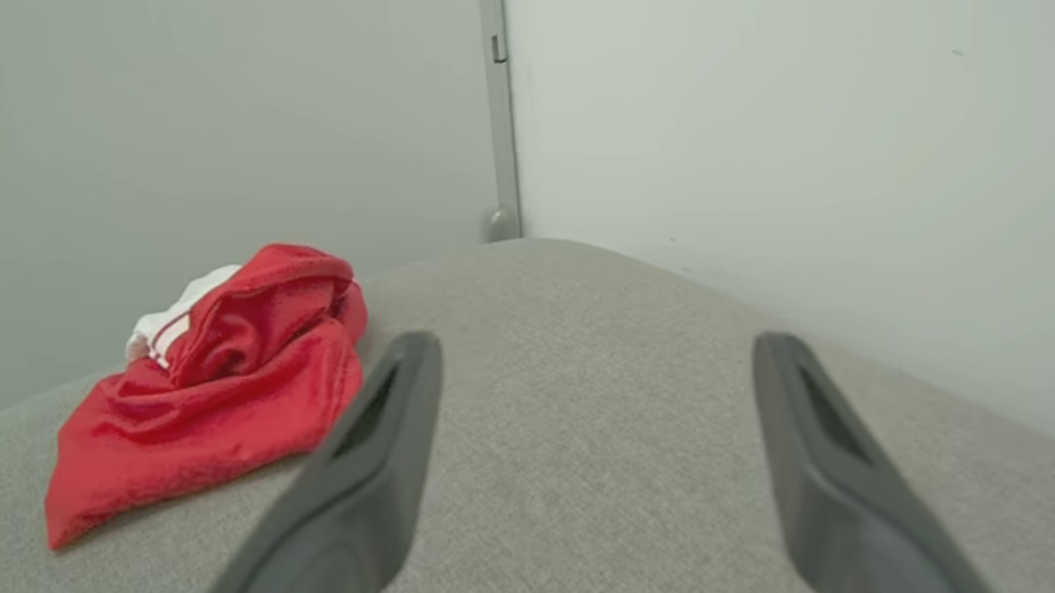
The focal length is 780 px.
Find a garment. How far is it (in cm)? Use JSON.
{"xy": [180, 425], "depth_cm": 39.1}
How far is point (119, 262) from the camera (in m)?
0.771
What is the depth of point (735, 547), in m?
0.329
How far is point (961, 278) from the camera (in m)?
0.599
